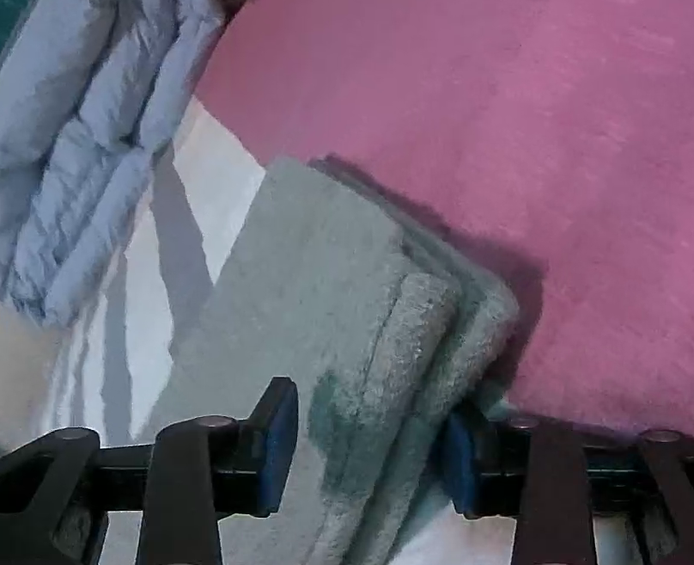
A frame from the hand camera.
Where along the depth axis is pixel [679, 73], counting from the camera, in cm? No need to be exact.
12 cm
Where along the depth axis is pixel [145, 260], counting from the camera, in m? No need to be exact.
0.53 m
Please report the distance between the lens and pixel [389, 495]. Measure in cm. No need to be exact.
14 cm
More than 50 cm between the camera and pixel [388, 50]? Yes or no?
No
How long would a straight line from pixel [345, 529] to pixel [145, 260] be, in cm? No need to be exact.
44 cm
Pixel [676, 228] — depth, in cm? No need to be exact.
11 cm
